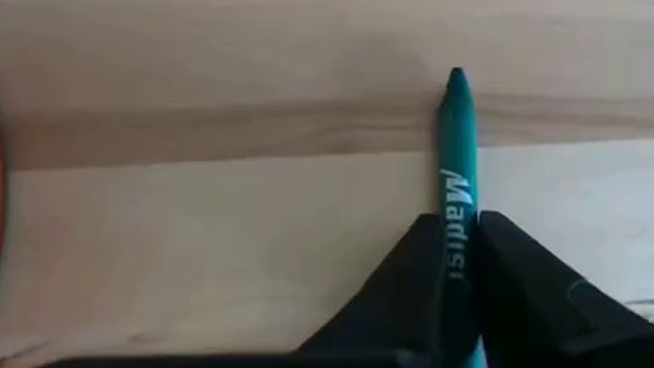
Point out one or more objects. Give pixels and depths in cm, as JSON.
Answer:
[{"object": "teal-green pen", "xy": [456, 177], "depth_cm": 9.9}]

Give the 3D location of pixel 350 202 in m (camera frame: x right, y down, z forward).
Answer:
(0.005, 0.003, 0.098)

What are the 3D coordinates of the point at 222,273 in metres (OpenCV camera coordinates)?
(-0.016, 0.014, 0.093)

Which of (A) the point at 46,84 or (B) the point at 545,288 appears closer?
(B) the point at 545,288

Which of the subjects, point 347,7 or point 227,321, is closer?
point 227,321

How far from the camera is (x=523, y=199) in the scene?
10.1 cm

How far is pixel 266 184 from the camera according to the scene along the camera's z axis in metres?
0.098

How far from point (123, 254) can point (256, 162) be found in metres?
0.026

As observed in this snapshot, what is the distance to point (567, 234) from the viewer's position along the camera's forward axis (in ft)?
0.325

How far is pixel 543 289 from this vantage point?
6.9cm

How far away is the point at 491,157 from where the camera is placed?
0.337 feet

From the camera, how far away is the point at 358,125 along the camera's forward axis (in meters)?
0.103

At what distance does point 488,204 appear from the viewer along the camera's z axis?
0.328ft

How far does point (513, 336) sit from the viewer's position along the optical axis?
0.071m

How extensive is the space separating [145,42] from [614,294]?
0.324 ft

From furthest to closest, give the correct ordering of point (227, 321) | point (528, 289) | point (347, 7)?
point (347, 7) > point (227, 321) > point (528, 289)

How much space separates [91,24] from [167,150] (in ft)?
0.096

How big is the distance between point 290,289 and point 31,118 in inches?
2.09
